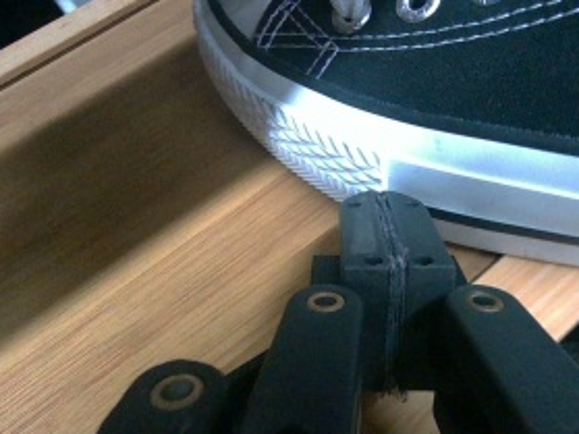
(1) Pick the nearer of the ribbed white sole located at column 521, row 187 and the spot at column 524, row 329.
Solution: spot at column 524, row 329
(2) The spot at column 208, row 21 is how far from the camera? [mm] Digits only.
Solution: 138
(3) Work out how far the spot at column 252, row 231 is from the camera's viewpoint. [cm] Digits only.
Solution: 12.7
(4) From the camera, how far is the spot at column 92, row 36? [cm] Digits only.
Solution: 20.4
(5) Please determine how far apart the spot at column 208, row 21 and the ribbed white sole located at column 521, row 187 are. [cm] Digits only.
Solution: 10.2
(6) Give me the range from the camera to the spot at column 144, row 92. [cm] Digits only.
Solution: 17.4
